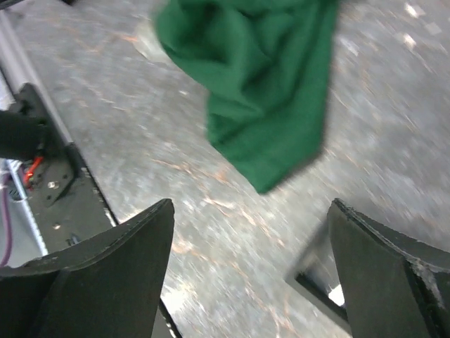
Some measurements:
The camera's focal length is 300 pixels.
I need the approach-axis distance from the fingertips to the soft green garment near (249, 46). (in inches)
5.8 inches
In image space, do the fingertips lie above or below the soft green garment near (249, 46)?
below
